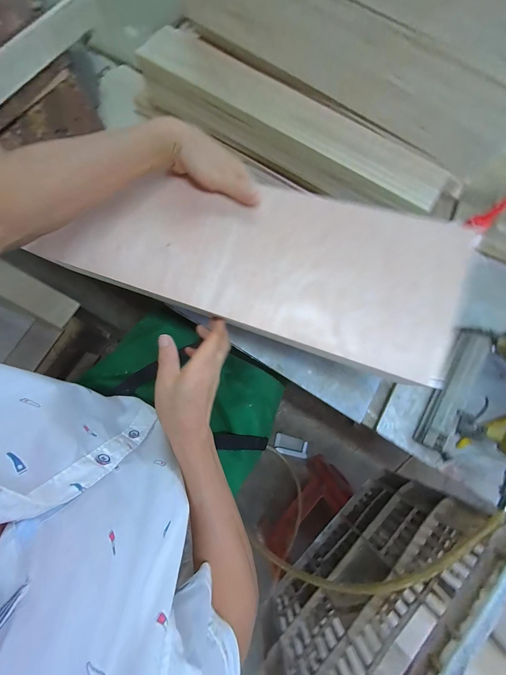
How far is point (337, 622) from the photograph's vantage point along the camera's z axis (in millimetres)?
364

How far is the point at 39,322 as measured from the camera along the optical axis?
2.038 feet

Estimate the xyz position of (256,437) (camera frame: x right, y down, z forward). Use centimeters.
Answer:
(0.6, 18.4, 45.1)

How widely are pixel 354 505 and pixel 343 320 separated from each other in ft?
1.615

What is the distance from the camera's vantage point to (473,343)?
397 mm

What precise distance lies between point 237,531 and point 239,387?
227 mm

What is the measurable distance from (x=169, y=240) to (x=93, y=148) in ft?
0.356

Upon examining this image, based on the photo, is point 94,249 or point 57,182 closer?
point 57,182

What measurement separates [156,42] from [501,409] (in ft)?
2.911

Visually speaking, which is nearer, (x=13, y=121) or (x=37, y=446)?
(x=37, y=446)

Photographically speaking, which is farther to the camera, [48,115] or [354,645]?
[48,115]

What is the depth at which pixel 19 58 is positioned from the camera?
35.8 centimetres

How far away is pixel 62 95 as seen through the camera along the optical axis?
42.4cm

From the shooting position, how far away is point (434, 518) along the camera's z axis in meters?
0.376

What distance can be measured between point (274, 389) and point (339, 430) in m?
0.659

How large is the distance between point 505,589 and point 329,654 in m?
0.237

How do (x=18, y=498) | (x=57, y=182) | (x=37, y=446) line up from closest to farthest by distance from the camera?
(x=18, y=498), (x=37, y=446), (x=57, y=182)

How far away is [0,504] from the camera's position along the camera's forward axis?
0.478 ft

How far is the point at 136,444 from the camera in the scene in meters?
0.290

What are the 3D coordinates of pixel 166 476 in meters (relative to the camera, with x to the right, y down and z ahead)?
(-0.091, 0.146, 0.258)

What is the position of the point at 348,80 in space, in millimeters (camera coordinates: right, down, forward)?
(145, -390, 374)

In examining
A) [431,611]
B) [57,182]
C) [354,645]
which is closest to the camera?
[57,182]

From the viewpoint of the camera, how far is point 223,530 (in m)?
0.270
